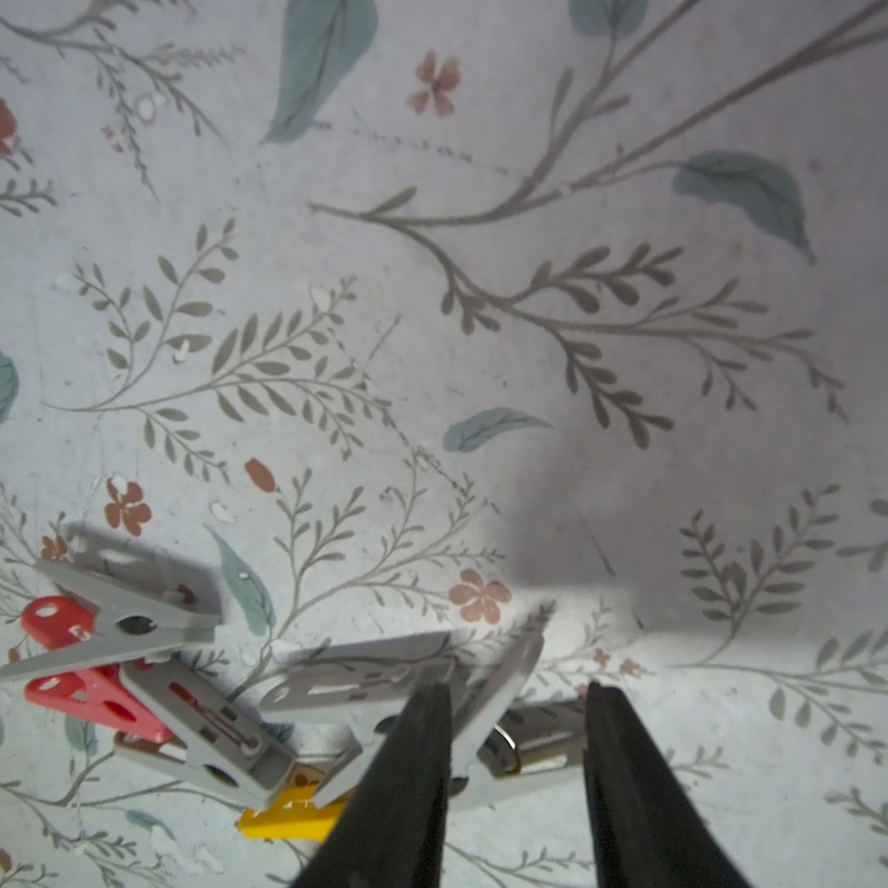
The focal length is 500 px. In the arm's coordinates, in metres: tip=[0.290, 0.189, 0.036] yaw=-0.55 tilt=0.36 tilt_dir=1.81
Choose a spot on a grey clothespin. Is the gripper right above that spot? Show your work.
Grey clothespin: pixel (495, 702)
Going straight down, the gripper lands at: (543, 648)
Offset right in the picture ≈ -0.010 m
Offset up in the picture ≈ -0.009 m
Picture right, in the arm's axes = (cos(yaw), sin(yaw)) = (cos(-0.55), sin(-0.55)) = (0.853, -0.523)
Picture up, in the arm's axes = (-sin(yaw), cos(yaw)) = (0.523, 0.853)
Move = offset right × picture right + offset up × picture up = -0.010 × (0.853, -0.523) + (-0.009) × (0.523, 0.853) = (-0.013, -0.002) m
Goal = tip + move = (0.290, 0.189) + (-0.013, -0.002) = (0.277, 0.187) m
Length of the move = √((-0.013)² + (-0.002)²) = 0.013 m
Lined up (within 0.02 m)? 0.013 < 0.02, so yes
